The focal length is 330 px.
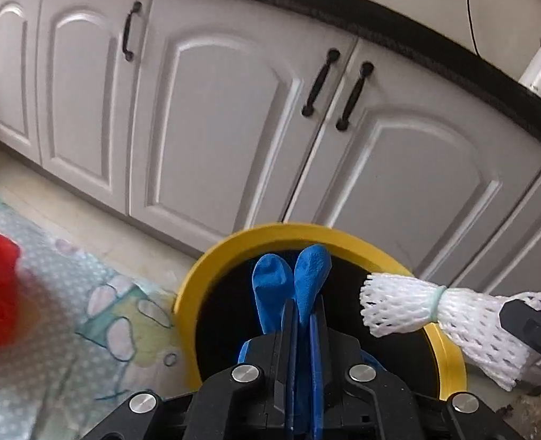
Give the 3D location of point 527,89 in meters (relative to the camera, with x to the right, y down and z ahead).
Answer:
(0.705, -0.378, 0.649)

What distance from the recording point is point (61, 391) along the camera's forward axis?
12.1 cm

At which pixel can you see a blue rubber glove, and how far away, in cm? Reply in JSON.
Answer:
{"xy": [314, 272], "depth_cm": 11.4}

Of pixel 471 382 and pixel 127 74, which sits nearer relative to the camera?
pixel 127 74

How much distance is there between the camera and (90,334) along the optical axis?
152 mm

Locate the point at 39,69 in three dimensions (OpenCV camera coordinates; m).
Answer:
(-0.644, -0.413, 0.665)

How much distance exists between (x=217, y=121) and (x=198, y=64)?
119 mm

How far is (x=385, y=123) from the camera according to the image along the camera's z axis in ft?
1.646

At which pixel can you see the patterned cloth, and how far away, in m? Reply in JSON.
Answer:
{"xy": [51, 373], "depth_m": 0.125}

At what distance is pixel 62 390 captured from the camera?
0.398 ft

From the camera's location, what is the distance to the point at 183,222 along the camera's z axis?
0.788 m

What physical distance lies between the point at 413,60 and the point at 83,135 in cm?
77.3

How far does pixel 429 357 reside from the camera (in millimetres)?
288

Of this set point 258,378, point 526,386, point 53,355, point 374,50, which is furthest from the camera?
point 526,386

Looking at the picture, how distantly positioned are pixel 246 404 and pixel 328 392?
2.1cm

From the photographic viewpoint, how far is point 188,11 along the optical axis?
493mm

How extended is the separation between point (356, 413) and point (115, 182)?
2.807 ft

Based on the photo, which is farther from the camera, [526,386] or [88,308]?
[526,386]

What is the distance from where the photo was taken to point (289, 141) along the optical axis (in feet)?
1.902

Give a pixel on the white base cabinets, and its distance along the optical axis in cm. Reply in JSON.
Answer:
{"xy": [221, 129], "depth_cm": 61.0}
